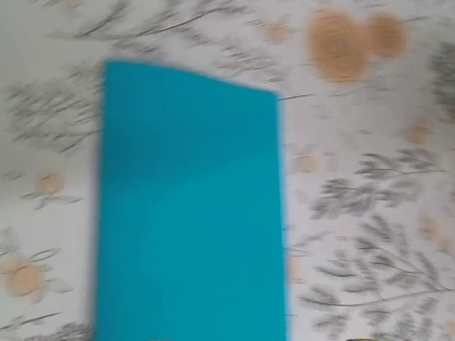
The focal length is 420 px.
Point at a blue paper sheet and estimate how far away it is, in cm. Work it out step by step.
Pixel: (191, 273)
Opposite edges: (98, 265), (282, 260)
Apparent size = sqrt((282 - 98)^2 + (265 - 260)^2) = 184 px
True size ≈ 9.4 cm
Depth = focal length * true size / apparent size = 420 * 9.4 / 184 = 21.5 cm
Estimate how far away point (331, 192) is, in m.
0.25
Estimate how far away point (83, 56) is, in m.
0.20
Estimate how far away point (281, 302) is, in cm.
22.8
